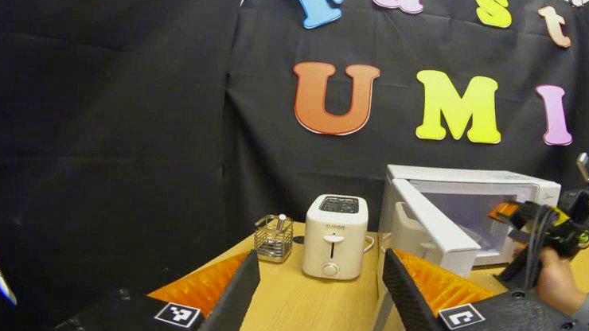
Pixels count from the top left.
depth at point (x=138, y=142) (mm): 598
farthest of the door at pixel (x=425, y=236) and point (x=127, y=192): point (x=127, y=192)
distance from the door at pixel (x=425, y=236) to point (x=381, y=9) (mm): 974
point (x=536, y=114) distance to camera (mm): 603
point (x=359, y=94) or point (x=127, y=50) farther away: point (x=359, y=94)
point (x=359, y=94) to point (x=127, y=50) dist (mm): 745
